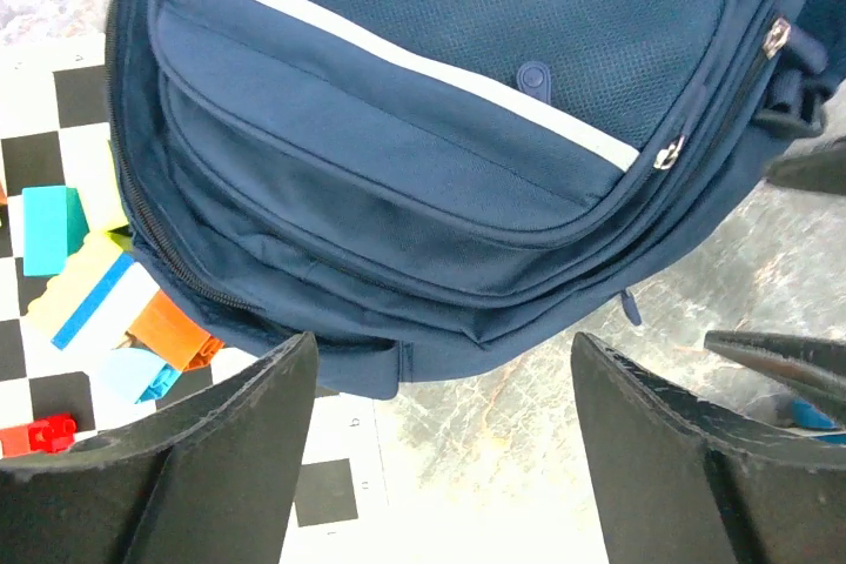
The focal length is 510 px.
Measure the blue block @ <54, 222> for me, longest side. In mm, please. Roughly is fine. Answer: 50 mm.
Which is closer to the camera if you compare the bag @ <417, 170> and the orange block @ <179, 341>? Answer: The bag.
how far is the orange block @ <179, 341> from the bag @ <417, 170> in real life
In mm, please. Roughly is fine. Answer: 167 mm.
